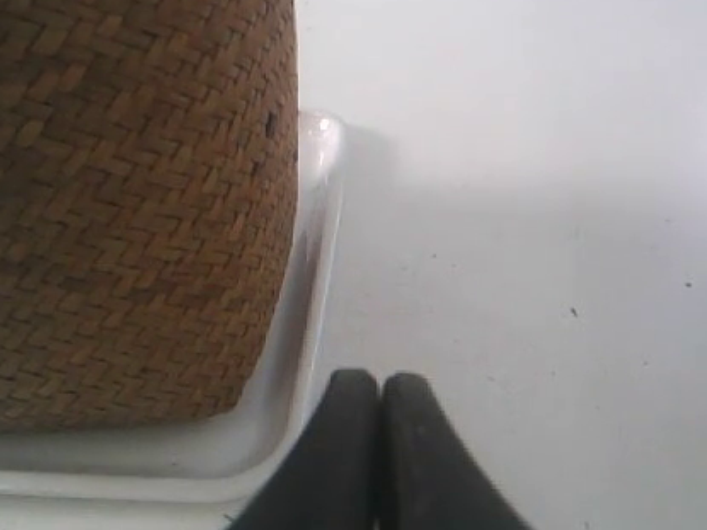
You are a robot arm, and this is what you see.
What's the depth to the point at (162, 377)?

291 millimeters.

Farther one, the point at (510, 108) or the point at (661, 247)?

The point at (510, 108).

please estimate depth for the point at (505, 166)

461 millimeters.

